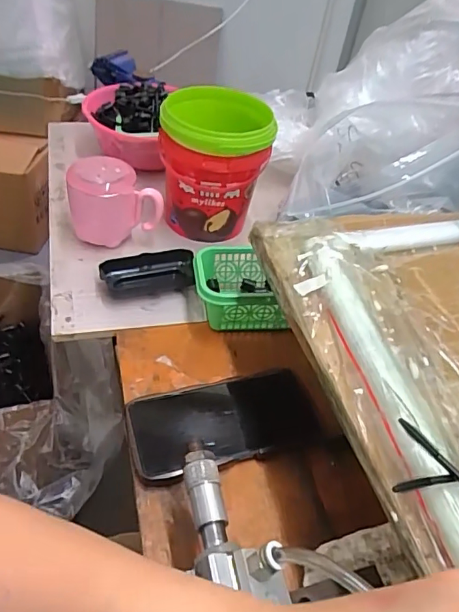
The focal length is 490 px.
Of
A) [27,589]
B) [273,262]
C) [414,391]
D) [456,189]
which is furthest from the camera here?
[456,189]

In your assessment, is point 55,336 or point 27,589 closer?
point 27,589

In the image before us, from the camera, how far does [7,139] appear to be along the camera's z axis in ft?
4.944

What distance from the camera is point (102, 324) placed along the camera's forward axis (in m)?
0.513

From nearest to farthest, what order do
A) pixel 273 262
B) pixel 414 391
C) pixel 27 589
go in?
pixel 27 589 < pixel 414 391 < pixel 273 262

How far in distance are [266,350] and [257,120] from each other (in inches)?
11.31

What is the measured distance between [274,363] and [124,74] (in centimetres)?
63.6

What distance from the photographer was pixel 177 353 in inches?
19.26

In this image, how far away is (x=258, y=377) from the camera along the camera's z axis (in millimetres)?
482

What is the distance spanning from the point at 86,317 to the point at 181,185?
0.194 m

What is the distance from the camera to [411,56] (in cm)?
61.9

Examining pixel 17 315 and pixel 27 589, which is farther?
pixel 17 315

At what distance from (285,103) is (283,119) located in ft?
0.145

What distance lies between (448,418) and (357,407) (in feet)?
0.184

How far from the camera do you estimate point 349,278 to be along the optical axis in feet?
1.228

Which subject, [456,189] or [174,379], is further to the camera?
[456,189]

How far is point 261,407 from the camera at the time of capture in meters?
0.456

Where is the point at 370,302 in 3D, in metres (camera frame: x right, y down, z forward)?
(0.103, -0.003, 0.366)

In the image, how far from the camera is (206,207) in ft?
1.947

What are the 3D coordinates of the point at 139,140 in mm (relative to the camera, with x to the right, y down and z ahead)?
(-125, -228, 669)

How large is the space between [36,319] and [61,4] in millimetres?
1052

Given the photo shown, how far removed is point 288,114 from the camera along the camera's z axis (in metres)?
0.711

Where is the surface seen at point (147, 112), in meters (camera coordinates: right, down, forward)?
(-0.119, -0.279, 0.697)
